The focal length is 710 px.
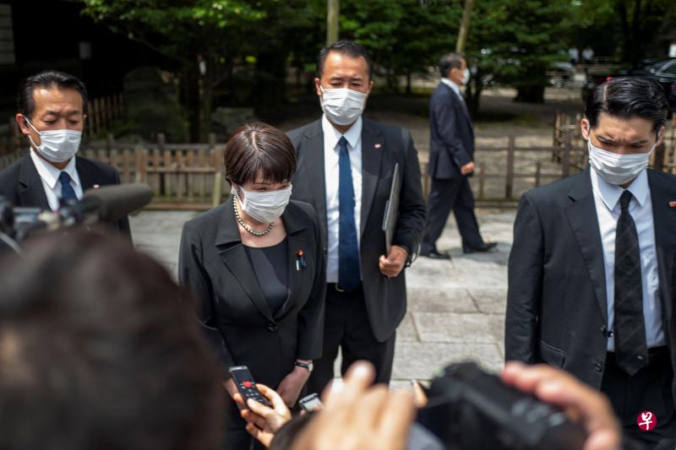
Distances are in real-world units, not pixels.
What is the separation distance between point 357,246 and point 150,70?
42.7ft

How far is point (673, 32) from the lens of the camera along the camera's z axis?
34.0 m

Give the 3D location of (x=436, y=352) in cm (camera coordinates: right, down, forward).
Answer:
(72, 93, 523)

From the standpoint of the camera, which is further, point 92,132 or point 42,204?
point 92,132

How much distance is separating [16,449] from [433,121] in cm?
696

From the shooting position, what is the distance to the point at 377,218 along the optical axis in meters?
3.61

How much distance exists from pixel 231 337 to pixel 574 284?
134 cm

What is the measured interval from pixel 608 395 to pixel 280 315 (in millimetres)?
1306

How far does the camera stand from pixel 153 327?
2.84ft

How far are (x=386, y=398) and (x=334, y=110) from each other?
2.89m

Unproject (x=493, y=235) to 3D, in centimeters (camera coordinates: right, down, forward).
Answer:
(184, 13, 843)

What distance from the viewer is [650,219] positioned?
9.02 ft

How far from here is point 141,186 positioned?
1533mm

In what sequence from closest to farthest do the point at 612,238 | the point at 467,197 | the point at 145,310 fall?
the point at 145,310 < the point at 612,238 < the point at 467,197

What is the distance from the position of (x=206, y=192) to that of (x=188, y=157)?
561 mm

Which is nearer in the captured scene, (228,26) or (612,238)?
(612,238)

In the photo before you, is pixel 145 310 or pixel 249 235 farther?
pixel 249 235

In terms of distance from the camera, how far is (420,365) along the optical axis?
16.5ft

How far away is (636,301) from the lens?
264 centimetres

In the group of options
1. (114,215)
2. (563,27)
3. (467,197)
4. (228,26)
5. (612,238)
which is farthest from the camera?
(563,27)

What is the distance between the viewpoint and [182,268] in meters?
2.80

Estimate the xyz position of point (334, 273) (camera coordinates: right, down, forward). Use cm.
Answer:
(-2, 24, 355)

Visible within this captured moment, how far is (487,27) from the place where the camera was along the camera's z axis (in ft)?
60.4
